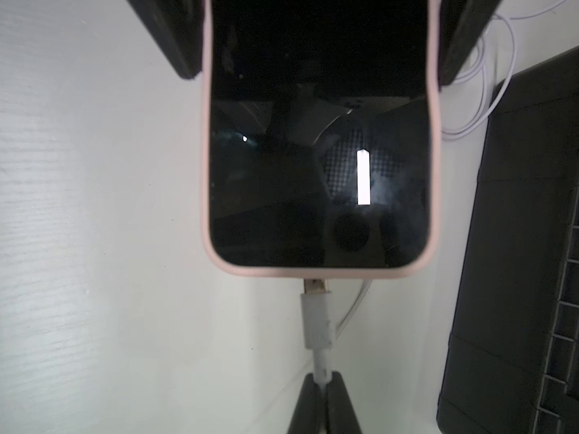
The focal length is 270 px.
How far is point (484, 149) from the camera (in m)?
0.314
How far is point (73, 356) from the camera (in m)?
0.162
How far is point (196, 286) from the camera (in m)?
0.190
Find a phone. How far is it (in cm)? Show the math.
Position in the image: (322, 209)
Endpoints: (202, 139), (440, 139)
Size in pixels = 440 - 202 = 238 px
Real size ≈ 6.9 cm
Depth = focal length · real size / size in pixels = 270 · 6.9 / 238 = 7.8 cm
